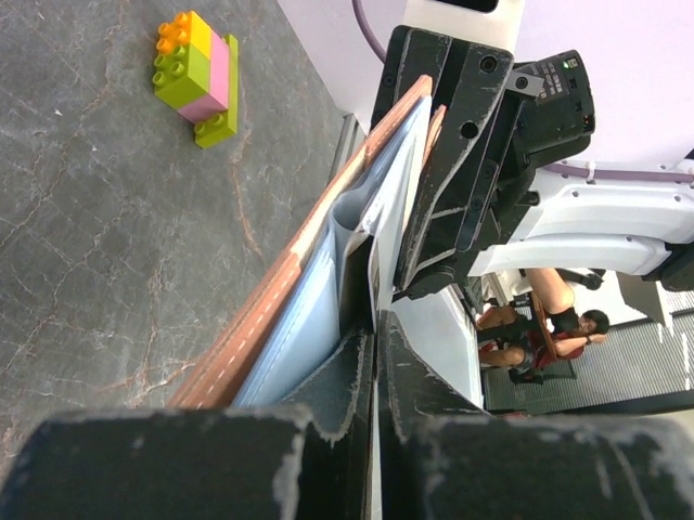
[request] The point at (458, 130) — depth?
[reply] Depth: 20.9 cm.
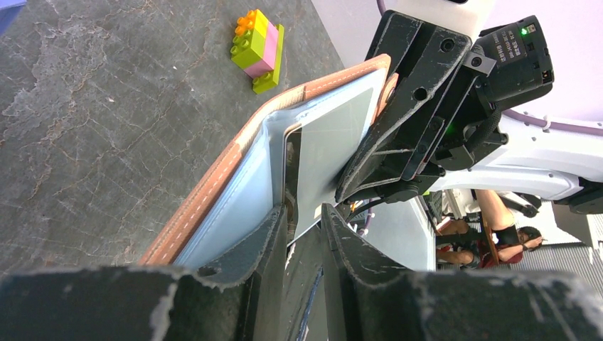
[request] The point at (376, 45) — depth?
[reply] Depth: 20.2 cm.
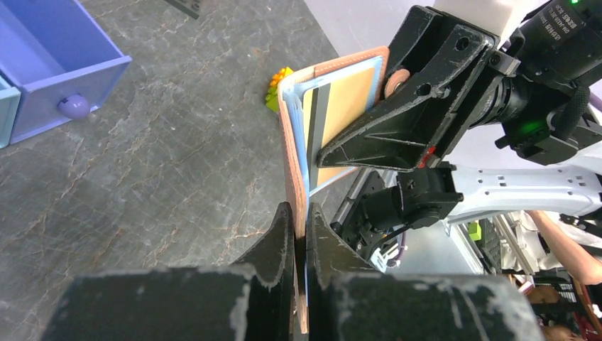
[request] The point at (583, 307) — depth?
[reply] Depth: 262.8 cm.
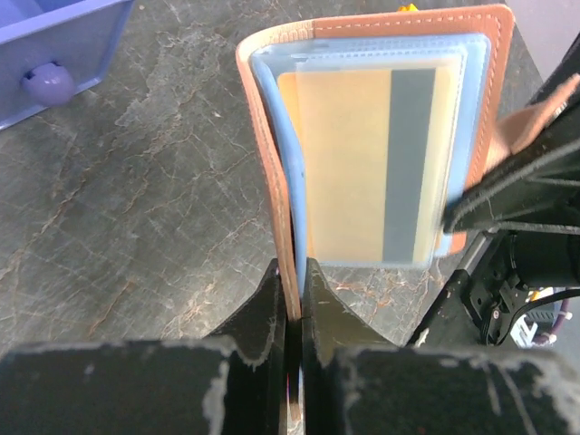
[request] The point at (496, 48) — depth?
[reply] Depth: 11.2 cm.
